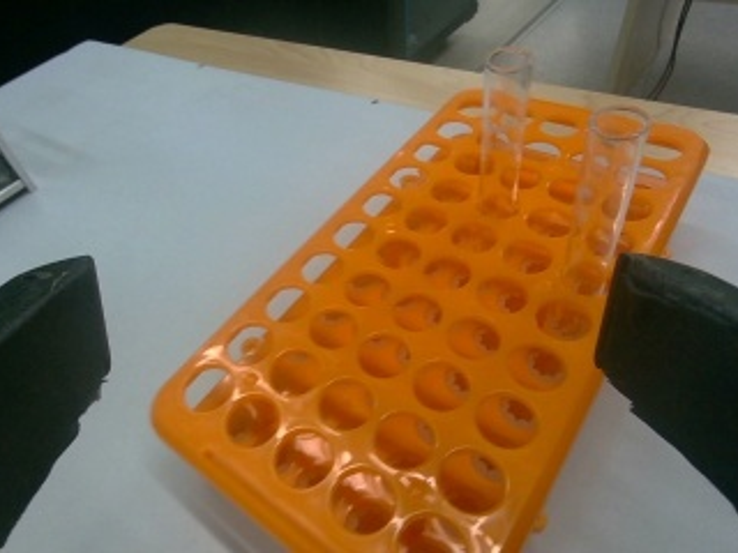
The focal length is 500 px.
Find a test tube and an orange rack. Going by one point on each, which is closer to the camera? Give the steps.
Test tube: pixel (619, 120), depth: about 13.7 cm
Orange rack: pixel (374, 406), depth: about 16.4 cm
Depths: 13.7 < 16.4
Answer: test tube
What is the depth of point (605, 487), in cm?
18.1
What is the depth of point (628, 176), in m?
0.142
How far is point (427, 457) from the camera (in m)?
0.152
